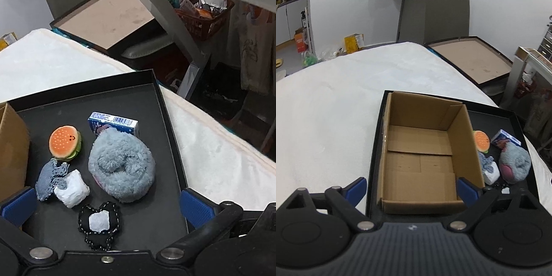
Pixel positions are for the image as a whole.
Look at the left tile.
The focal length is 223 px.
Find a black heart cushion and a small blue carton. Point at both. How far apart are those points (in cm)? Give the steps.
Black heart cushion: pixel (101, 222), depth ≈ 26.7 cm
Small blue carton: pixel (113, 122), depth ≈ 31.4 cm
Offset in the image plane ≈ 12.9 cm
Depth offset = 31.4 - 26.7 = 4.7 cm
Distance = sqrt(offset in the image plane^2 + depth offset^2) = sqrt(12.9^2 + 4.7^2) = 13.7 cm
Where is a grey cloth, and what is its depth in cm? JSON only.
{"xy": [49, 179], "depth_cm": 30.7}
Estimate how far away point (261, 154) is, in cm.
28.0
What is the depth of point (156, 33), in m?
0.58
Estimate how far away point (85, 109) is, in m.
0.42
